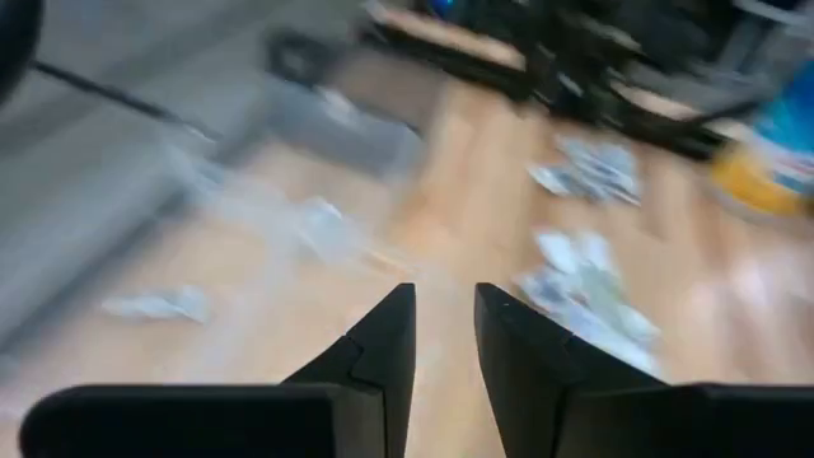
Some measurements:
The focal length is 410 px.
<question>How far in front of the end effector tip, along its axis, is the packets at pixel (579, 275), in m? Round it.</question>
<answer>0.28 metres</answer>
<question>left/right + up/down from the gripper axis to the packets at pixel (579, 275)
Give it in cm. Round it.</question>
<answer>16 centimetres to the right; 13 centimetres down</answer>
